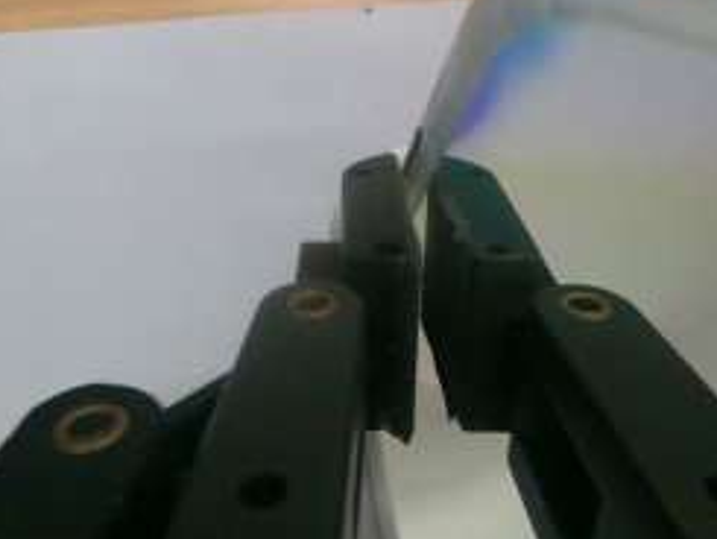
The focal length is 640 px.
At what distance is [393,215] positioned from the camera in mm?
101

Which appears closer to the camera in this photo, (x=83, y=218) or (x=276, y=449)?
(x=276, y=449)

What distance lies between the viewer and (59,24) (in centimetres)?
25.5

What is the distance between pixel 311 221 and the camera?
0.700 feet

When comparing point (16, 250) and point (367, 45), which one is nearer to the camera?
point (16, 250)

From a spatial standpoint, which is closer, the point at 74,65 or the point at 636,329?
the point at 636,329

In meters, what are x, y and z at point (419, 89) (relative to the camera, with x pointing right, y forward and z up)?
(0.023, 0.238, 0.067)

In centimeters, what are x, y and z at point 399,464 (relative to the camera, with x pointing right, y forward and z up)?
(1.2, 18.7, -5.7)

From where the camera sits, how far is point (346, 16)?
0.806ft

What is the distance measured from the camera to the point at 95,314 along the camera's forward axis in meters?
0.192

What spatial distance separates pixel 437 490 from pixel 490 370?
0.109 m

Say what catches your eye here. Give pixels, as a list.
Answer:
- translucent phone case [657,150]

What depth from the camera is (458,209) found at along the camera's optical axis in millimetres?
100

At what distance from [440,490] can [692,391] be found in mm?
132

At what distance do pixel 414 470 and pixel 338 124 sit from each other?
0.396 ft

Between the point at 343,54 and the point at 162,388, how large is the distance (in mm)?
137

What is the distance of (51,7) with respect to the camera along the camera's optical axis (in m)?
0.257

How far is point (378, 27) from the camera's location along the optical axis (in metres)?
0.246
